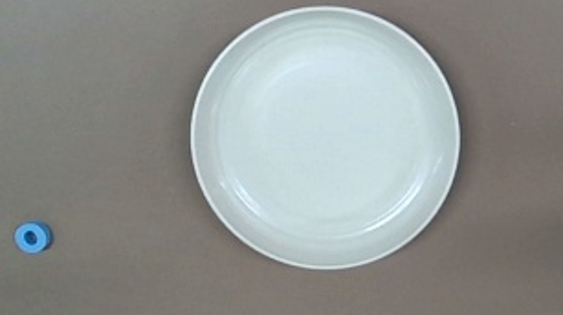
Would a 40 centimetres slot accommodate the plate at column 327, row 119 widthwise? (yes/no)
Yes
